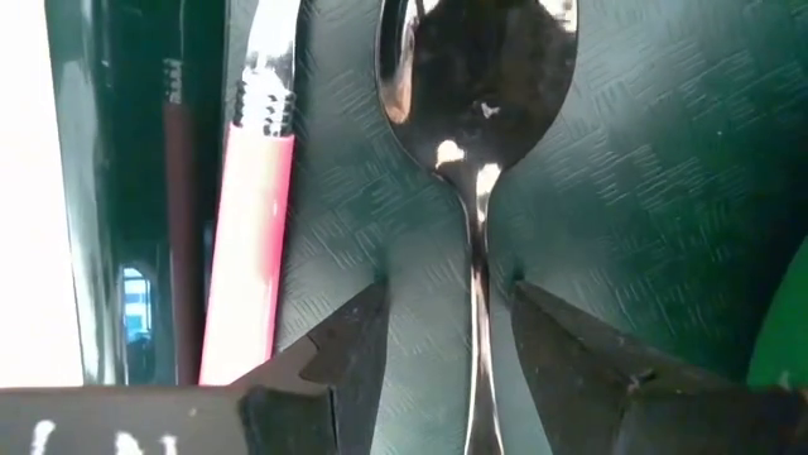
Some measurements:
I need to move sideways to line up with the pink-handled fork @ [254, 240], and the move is 2 inches left.
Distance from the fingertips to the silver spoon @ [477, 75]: 2 inches.
